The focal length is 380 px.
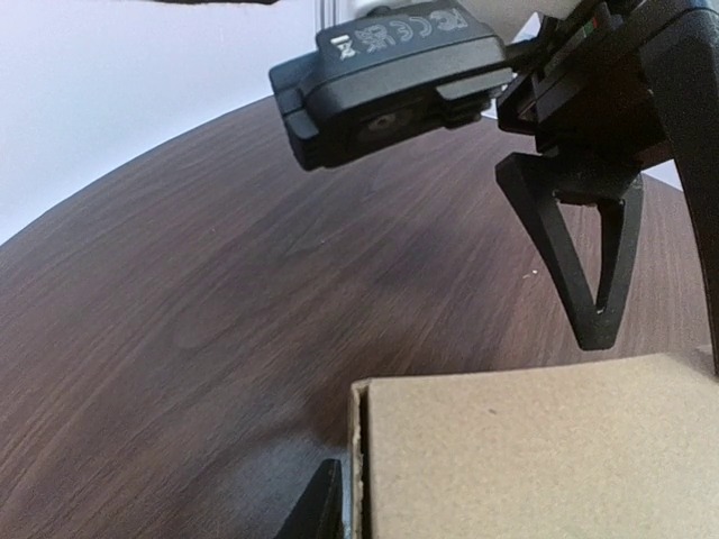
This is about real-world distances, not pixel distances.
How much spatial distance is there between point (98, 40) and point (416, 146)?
341 millimetres

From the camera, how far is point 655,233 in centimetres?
29.2

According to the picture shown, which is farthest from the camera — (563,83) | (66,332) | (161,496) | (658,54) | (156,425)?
(66,332)

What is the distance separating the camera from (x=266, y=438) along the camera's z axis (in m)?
0.147

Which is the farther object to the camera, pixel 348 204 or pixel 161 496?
pixel 348 204

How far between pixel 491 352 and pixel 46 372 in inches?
9.69

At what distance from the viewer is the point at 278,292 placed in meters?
0.209

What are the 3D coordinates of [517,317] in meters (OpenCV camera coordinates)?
(0.085, 0.021, 0.205)

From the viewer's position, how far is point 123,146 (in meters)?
0.329

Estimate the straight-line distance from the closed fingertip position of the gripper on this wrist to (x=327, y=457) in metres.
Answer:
0.056

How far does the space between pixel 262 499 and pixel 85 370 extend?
120 millimetres

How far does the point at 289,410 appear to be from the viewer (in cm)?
15.8

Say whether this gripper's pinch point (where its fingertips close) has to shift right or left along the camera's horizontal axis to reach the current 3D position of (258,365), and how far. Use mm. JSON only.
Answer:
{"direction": "left", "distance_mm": 54}

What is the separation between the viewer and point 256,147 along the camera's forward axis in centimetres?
34.9

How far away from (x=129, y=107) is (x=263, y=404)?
1.171 feet

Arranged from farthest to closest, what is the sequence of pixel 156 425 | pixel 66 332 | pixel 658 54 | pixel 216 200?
pixel 216 200, pixel 66 332, pixel 156 425, pixel 658 54

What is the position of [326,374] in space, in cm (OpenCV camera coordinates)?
(-2.0, 4.4, 17.2)

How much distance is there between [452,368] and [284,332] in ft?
0.282

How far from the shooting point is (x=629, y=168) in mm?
131

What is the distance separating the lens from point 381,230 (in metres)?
0.256

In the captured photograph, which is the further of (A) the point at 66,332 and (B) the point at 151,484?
(A) the point at 66,332

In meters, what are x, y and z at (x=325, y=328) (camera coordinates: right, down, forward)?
(-0.022, 0.024, 0.193)

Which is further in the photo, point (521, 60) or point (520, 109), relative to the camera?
point (520, 109)

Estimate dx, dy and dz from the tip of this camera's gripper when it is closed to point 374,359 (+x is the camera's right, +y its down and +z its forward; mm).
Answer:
(2, -15, 86)

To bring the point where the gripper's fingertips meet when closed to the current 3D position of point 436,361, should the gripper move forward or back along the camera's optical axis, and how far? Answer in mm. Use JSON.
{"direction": "forward", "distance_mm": 88}

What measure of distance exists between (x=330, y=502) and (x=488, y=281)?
0.177m

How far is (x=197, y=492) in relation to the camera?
12.6 centimetres
